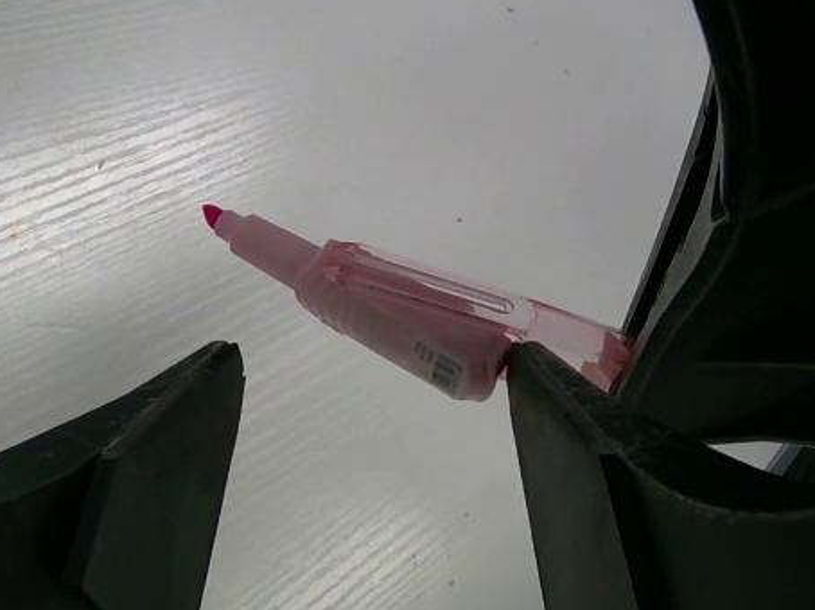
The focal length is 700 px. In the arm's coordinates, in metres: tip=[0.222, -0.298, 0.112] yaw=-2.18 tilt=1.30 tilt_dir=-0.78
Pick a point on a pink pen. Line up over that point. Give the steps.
Pink pen: pixel (449, 329)
Spot straight below the gripper: (372, 353)
Error right in the image ~ 0.012 m
Error up in the image ~ 0.004 m
Image right, in the arm's axes = (cos(yaw), sin(yaw)) = (cos(-2.18), sin(-2.18)) = (-0.572, -0.820)
Image up, in the arm's axes = (-sin(yaw), cos(yaw)) = (0.820, -0.572)
Move = error right * image right + error up * image up = 0.012 * (-0.572, -0.820) + 0.004 * (0.820, -0.572) = (-0.004, -0.012) m
Goal = tip + move = (0.222, -0.298) + (-0.004, -0.012) = (0.218, -0.310) m
Length of the move = sqrt((-0.004)**2 + (-0.012)**2) = 0.013 m
Lined up before moving (within 0.02 m)? 0.013 < 0.02, so yes
